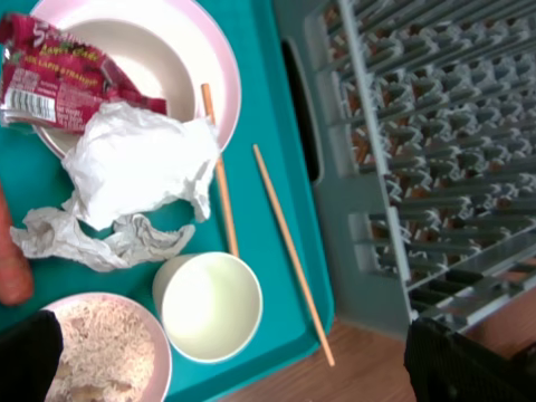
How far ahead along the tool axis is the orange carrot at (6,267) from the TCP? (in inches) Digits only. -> 5.5
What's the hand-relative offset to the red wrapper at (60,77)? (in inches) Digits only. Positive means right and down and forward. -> [-4.9, -1.5, +7.9]
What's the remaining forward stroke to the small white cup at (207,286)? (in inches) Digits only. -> 6.4
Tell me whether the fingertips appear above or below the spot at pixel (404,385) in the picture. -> above
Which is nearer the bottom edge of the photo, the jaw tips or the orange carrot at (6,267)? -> the jaw tips
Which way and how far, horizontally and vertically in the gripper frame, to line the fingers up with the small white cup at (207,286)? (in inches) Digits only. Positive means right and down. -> [-0.8, +4.6]
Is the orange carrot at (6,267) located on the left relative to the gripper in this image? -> yes
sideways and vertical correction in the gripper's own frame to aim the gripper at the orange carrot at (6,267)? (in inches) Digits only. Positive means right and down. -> [-6.4, +3.3]
